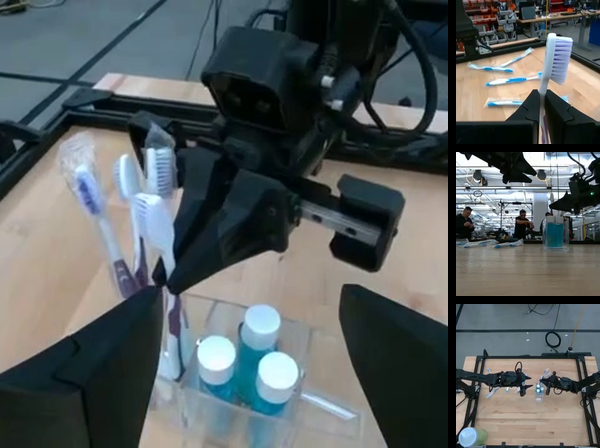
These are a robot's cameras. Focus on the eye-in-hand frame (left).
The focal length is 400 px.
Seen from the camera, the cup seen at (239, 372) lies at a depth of 0.254 meters.
